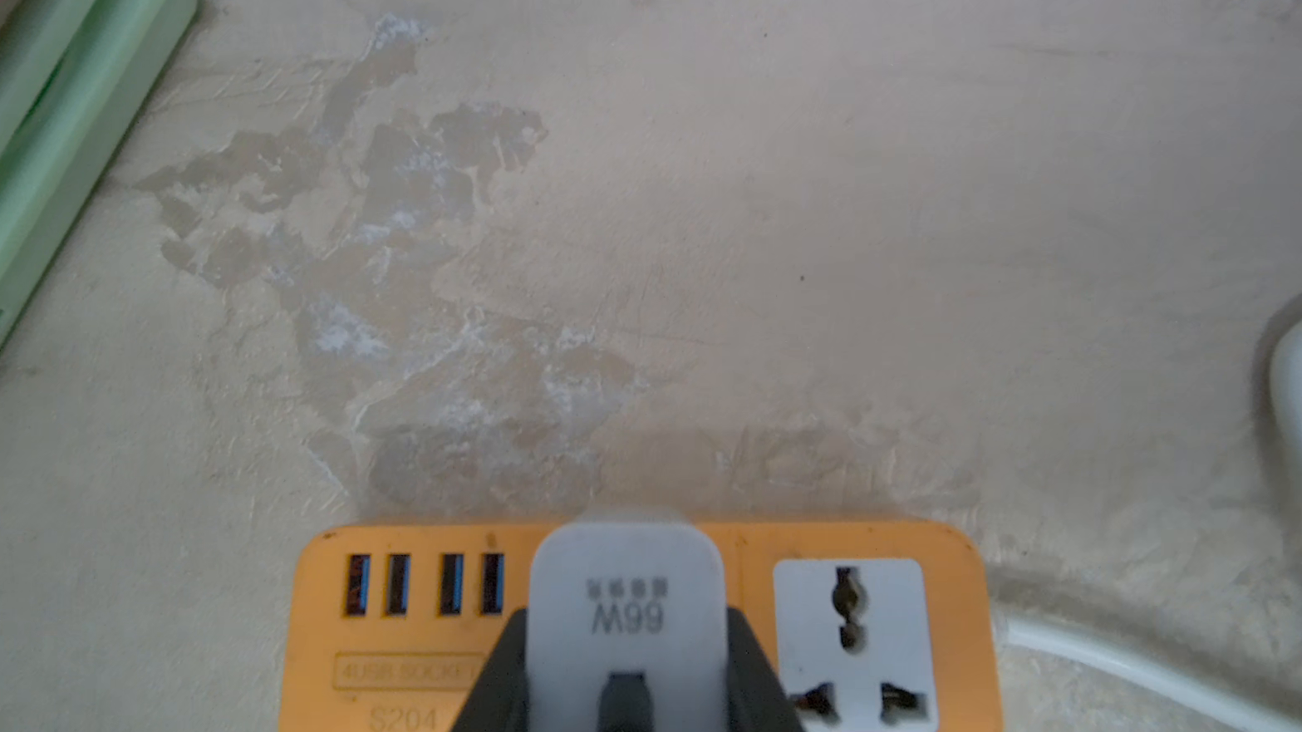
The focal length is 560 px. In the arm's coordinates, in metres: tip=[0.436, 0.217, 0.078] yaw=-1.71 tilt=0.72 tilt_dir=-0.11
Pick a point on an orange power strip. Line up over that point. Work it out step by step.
Orange power strip: pixel (379, 674)
Where the gripper would land: (636, 651)
Offset right in the image ≈ -0.058 m
Offset up in the image ≈ -0.013 m
Image right, in the arm's axes = (cos(yaw), sin(yaw)) = (cos(-1.71), sin(-1.71)) = (-0.139, -0.990)
Image up, in the arm's axes = (-sin(yaw), cos(yaw)) = (0.990, -0.139)
Move = offset right * image right + offset up * image up = -0.058 * (-0.139, -0.990) + (-0.013) * (0.990, -0.139) = (-0.005, 0.059) m
New position = tip + move = (0.436, 0.217) + (-0.005, 0.059) = (0.431, 0.276) m
Length of the move = sqrt((-0.005)^2 + 0.059^2) = 0.059 m
Lined up to begin with (within 0.02 m)? 0.059 >= 0.02, so no
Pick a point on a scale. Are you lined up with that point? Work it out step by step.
Scale: pixel (85, 57)
Where the gripper would land: (636, 651)
Offset right in the image ≈ -0.169 m
Offset up in the image ≈ 0.143 m
Image right, in the arm's axes = (cos(yaw), sin(yaw)) = (cos(-1.71), sin(-1.71)) = (-0.139, -0.990)
Image up, in the arm's axes = (-sin(yaw), cos(yaw)) = (0.990, -0.139)
Move = offset right * image right + offset up * image up = -0.169 * (-0.139, -0.990) + 0.143 * (0.990, -0.139) = (0.165, 0.147) m
New position = tip + move = (0.436, 0.217) + (0.165, 0.147) = (0.601, 0.364) m
Length of the move = sqrt(0.165^2 + 0.147^2) = 0.221 m
Lined up (within 0.02 m)? 0.221 >= 0.02, so no
